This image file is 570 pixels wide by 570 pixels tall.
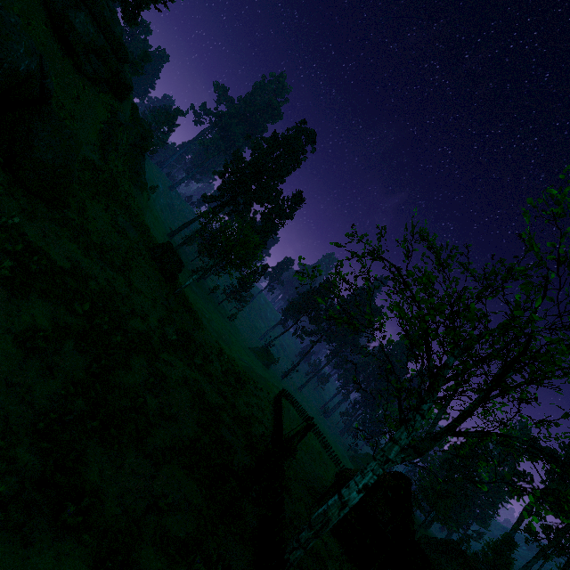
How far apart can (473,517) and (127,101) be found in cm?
11661

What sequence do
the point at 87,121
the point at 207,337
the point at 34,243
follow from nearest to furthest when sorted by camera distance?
the point at 34,243, the point at 87,121, the point at 207,337

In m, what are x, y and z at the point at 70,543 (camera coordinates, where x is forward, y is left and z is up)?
(6.39, 4.81, -5.81)

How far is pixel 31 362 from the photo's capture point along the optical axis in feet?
28.3

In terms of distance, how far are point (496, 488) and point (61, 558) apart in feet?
349

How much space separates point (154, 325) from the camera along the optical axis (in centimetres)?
1861

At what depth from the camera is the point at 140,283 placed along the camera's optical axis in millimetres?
21188

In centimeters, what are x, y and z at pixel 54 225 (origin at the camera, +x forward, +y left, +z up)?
(1523, 1231, 317)

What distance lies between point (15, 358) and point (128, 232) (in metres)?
16.7

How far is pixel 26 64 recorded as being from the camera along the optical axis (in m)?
12.7

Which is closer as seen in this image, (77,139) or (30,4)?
(77,139)

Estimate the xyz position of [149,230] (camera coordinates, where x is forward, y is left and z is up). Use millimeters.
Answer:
(35344, 16844, 6793)

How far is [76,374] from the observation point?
967 cm

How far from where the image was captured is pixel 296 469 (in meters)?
30.4

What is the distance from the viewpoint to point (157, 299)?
875 inches

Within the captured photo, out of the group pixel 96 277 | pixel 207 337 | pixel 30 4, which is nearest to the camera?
pixel 96 277

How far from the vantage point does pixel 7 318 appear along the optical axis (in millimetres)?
8617

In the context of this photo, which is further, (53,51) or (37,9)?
(53,51)

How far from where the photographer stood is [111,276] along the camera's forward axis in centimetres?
1764

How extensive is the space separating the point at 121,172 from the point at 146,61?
200 ft

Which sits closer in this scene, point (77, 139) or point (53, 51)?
point (77, 139)

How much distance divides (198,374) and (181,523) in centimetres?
1070

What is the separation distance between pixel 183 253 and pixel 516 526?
277ft
